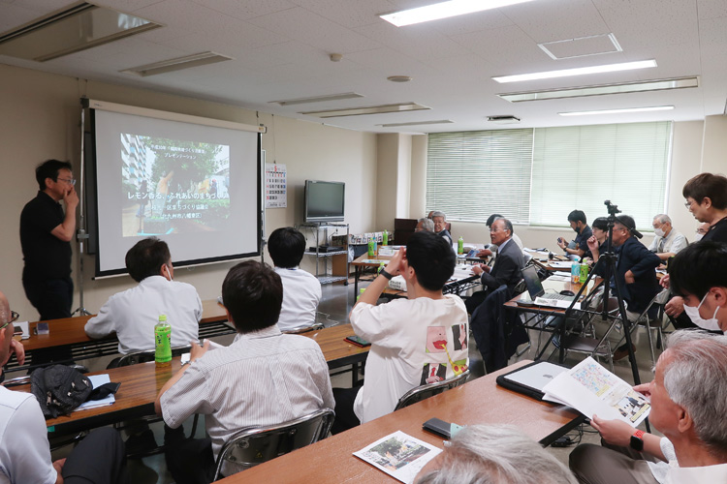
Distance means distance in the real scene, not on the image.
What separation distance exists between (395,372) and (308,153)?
20.3 ft

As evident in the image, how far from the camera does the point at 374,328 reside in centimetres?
176

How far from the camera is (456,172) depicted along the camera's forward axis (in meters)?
8.97

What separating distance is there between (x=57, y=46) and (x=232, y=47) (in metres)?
1.39

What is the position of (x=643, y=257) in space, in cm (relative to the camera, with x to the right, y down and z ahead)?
(247, 14, 403)

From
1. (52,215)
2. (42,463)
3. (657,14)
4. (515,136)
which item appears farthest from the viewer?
(515,136)

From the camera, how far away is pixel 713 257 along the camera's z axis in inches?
75.8

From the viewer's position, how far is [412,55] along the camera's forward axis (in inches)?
145

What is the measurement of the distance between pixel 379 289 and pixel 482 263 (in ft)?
12.9

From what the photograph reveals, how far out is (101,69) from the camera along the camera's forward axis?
14.1 ft

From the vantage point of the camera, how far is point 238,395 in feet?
4.81

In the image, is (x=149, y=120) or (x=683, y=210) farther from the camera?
(x=683, y=210)

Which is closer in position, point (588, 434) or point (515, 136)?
point (588, 434)

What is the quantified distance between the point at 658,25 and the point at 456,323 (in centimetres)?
254

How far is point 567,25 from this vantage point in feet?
9.70

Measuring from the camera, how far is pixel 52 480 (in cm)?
122

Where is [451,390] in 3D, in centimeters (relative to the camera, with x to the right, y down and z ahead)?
(35, 59, 181)

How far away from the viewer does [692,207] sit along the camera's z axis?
293cm

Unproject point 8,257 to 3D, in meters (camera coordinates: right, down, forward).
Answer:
(-3.38, 0.15, 4.35)

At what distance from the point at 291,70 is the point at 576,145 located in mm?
5668

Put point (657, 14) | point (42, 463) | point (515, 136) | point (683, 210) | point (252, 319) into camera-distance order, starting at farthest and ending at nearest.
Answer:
1. point (515, 136)
2. point (683, 210)
3. point (657, 14)
4. point (252, 319)
5. point (42, 463)

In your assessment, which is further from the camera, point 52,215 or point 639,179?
point 639,179

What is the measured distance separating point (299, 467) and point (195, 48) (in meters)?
3.37
